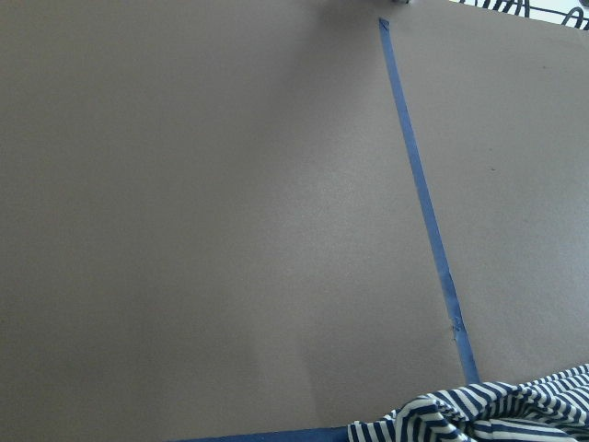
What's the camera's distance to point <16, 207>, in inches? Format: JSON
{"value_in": 9.6}
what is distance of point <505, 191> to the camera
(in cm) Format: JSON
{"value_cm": 35.1}
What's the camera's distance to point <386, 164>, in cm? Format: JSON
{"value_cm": 33.0}
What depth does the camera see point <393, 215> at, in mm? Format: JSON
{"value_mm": 310}
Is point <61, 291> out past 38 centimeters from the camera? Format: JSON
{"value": false}
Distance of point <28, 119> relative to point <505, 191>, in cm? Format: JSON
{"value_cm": 35.3}
